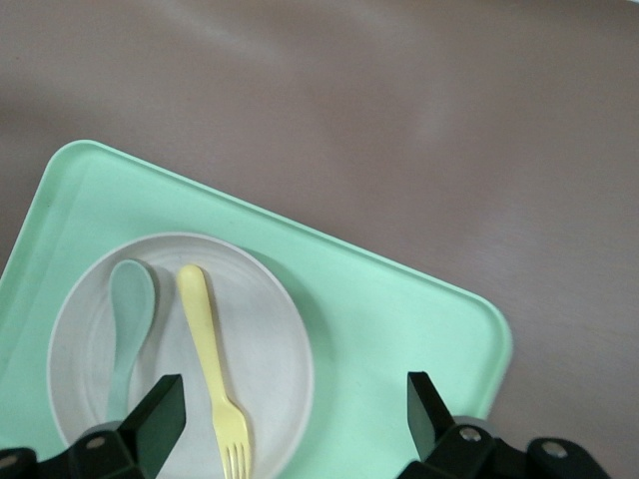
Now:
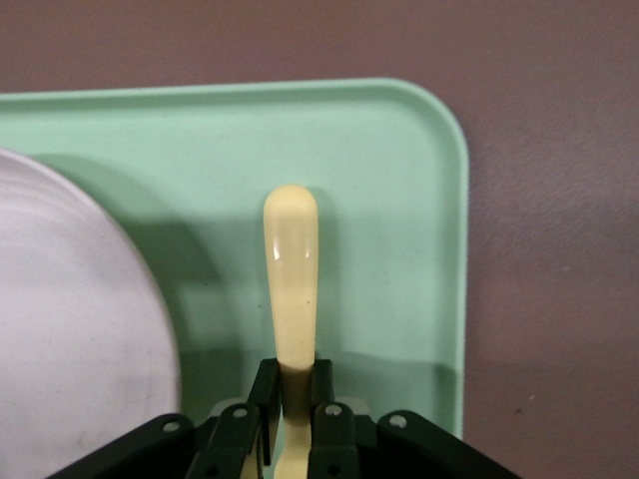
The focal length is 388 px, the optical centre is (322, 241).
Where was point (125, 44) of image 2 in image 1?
[343, 203]
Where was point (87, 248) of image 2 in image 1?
[276, 310]
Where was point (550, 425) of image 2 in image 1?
out of view
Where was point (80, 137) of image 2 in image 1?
[297, 244]
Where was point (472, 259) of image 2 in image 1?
[493, 405]
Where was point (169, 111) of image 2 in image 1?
[355, 253]
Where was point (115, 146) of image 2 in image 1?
[316, 258]
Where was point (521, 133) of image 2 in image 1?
[545, 348]
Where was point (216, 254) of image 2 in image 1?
[350, 344]
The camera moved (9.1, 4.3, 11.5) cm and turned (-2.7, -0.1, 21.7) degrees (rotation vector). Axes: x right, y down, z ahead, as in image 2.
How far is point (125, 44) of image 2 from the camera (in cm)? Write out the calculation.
In image 1: (343, 203)
Lens distortion: small
Without the rotation = (343, 203) rotated by (2.7, 0.1, -21.7) degrees = (325, 180)
Parallax in x = 325 - 125 = 200 px
Pixels from centre = 325 - 322 = 3 px
Depth = (focal length * move right - pixels from centre * move ahead) / parallax = (388 * 9.1 - 3 * 11.5) / 200 = (3530.8 - 34.5) / 200 = 3496.3 / 200 = 17.5 cm
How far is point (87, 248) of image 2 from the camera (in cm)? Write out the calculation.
In image 1: (276, 310)
Lens distortion: small
Without the rotation = (276, 310) rotated by (2.7, 0.1, -21.7) degrees = (302, 304)
Parallax in x = 302 - 87 = 215 px
Pixels from centre = 302 - 322 = -20 px
Depth = (focal length * move right - pixels from centre * move ahead) / parallax = (388 * 9.1 - (-20) * 11.5) / 215 = (3530.8 - (-230)) / 215 = 3760.8 / 215 = 17.5 cm
